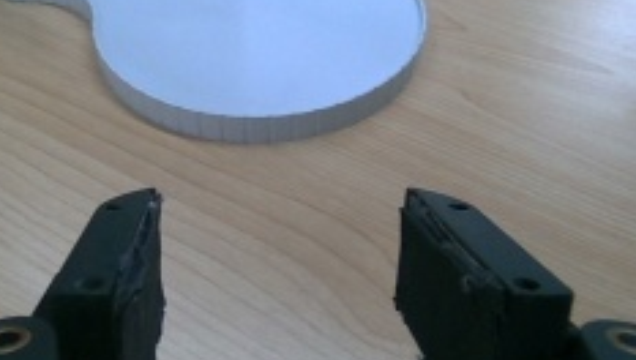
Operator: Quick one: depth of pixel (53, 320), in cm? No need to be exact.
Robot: 7
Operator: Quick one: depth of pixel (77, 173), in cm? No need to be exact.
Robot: 24
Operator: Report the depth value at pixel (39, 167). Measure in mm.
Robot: 245
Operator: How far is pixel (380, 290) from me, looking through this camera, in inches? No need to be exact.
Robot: 9
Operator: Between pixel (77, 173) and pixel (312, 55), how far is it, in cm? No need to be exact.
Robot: 12
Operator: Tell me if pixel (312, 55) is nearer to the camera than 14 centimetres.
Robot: No.
